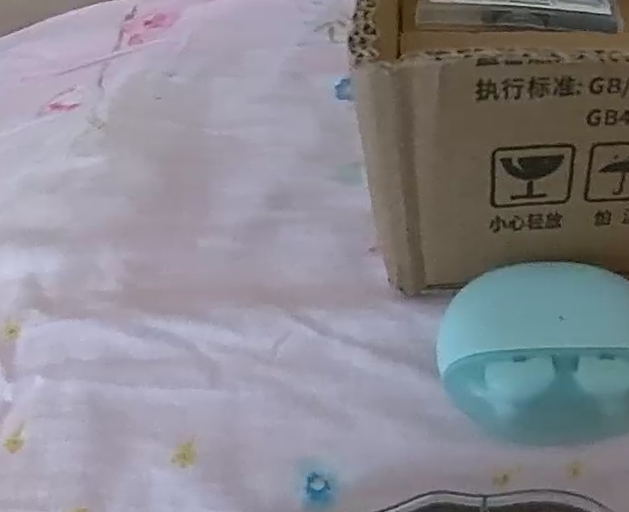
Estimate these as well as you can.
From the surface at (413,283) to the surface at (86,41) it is 273 mm.
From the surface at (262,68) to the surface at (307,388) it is 173 mm.
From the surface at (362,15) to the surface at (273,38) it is 171 mm.
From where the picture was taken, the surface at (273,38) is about 320 mm away.
